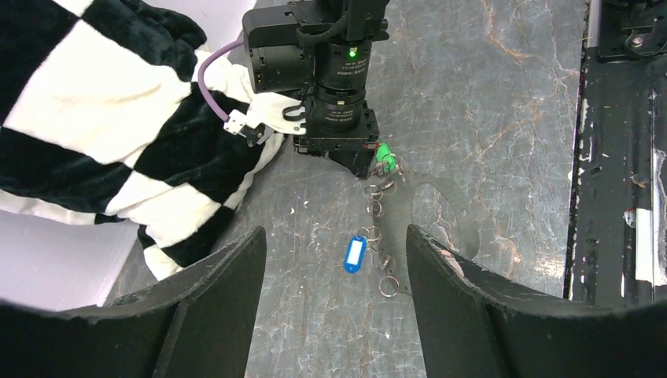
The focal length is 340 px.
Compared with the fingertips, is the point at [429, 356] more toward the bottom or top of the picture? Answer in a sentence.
The point at [429, 356] is closer to the bottom edge than the fingertips.
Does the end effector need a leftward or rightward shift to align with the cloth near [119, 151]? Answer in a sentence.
That's left.
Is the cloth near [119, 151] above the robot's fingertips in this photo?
Yes.
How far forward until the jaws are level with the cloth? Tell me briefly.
Something like 234 millimetres.
